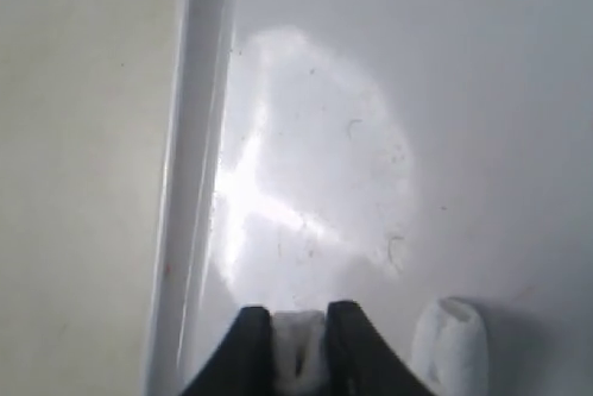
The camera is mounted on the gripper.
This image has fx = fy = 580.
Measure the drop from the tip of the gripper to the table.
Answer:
The drop is 59 millimeters.
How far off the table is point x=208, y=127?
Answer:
Its height is 0 millimeters.
